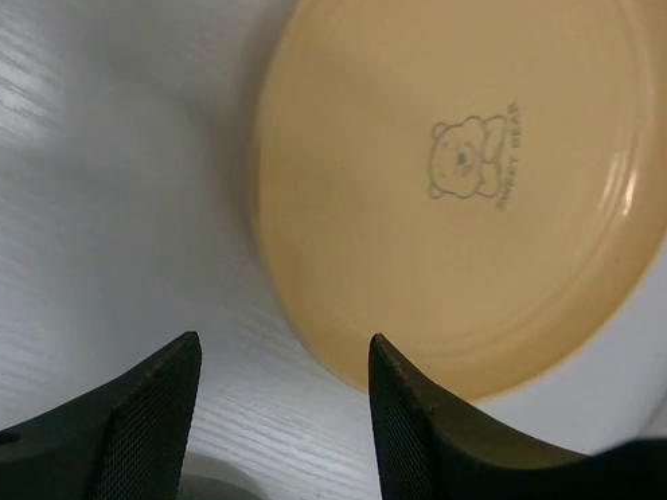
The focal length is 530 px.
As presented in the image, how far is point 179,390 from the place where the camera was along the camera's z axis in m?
0.117

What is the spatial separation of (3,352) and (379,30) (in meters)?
0.173

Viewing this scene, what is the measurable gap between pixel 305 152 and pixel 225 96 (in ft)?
0.113

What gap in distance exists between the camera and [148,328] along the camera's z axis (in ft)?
0.624

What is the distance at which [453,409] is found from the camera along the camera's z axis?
0.300ft

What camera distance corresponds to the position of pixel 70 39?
0.156 metres

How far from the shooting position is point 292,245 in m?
0.200

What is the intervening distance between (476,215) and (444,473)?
0.181 m

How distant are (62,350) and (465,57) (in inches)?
7.29

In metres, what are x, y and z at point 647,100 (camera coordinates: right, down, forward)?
(0.143, -0.068, 0.252)

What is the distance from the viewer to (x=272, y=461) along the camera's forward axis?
229 mm

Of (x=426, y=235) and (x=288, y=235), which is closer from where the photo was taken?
(x=288, y=235)

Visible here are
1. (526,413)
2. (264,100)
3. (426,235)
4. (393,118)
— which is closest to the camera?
(264,100)

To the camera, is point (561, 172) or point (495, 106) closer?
point (495, 106)

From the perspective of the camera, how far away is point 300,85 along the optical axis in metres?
0.187

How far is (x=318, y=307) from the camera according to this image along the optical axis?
209mm

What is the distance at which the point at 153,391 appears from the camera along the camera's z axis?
99 mm

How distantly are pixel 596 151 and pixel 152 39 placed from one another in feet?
0.642

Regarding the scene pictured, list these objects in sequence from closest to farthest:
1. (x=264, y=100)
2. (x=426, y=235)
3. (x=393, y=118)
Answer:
(x=264, y=100) < (x=393, y=118) < (x=426, y=235)

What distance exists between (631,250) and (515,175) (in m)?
0.082

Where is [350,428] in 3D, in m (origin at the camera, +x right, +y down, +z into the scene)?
(0.008, 0.083, 0.241)

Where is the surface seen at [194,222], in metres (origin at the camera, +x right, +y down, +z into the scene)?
(-0.049, -0.010, 0.186)
